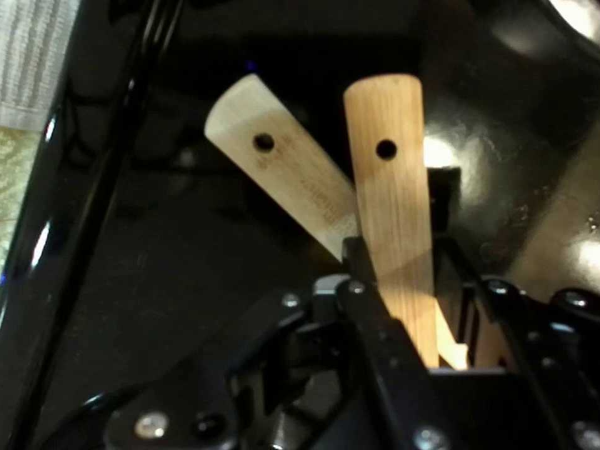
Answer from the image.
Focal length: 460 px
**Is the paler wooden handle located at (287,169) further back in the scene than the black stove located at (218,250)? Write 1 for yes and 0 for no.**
0

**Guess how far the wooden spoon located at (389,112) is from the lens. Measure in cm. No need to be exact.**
15 cm

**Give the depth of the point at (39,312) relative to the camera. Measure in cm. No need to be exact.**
19 cm

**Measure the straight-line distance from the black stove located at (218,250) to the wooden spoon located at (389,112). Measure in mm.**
87 mm

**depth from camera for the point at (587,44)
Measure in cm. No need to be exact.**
16 cm

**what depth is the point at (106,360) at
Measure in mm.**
202 mm

